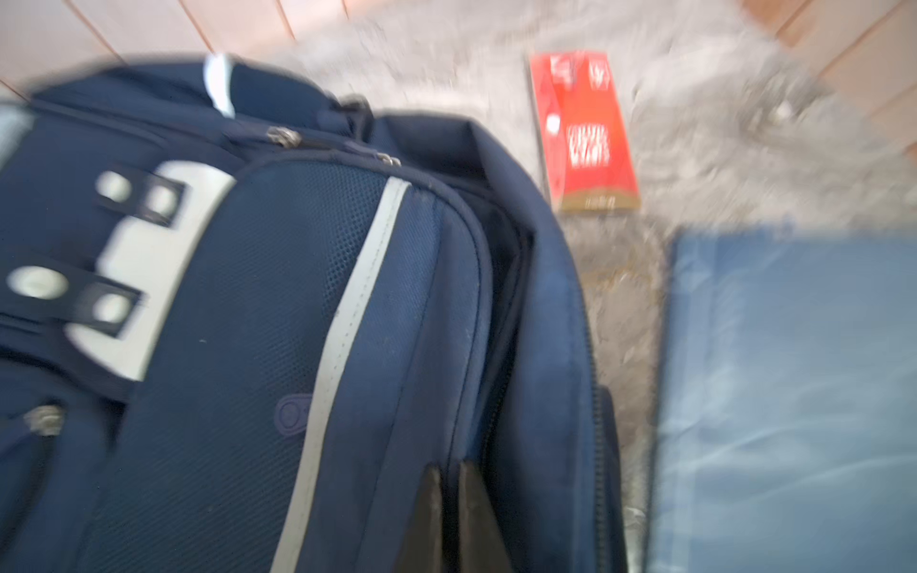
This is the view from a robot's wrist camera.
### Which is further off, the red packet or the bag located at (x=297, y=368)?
the red packet

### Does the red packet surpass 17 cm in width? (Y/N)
N

